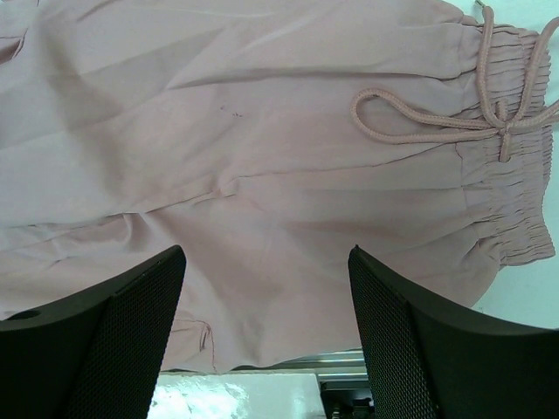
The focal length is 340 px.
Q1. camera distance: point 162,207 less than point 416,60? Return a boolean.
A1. False

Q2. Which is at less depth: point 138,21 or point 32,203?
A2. point 138,21

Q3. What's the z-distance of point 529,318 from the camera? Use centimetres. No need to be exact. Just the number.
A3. 29

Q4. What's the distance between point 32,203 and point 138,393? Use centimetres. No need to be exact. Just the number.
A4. 24

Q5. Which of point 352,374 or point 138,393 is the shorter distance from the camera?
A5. point 138,393

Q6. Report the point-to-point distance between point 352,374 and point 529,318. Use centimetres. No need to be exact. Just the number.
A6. 17

